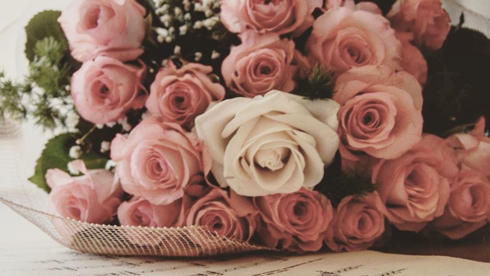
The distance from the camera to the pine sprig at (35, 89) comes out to 24.8 in.
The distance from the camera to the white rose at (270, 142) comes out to 20.7 in.
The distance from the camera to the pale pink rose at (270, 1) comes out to 21.9 in.
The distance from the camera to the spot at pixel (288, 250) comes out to 22.7 in.
